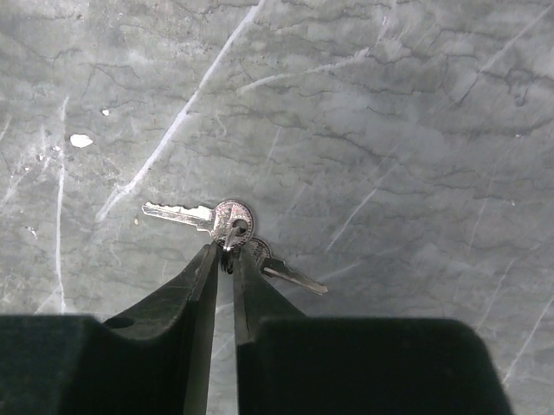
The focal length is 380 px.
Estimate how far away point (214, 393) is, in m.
0.103
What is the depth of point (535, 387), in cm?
16.8
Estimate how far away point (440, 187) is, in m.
0.142
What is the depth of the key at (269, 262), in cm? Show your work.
Actual size ~ 3.3 cm
Opposite edges: (246, 245), (308, 290)
Size in the image = sqrt((308 - 246)**2 + (290 - 245)**2) = 77 px
Depth = focal length * actual size / size in the image = 380 * 3.3 / 77 = 16.3 cm
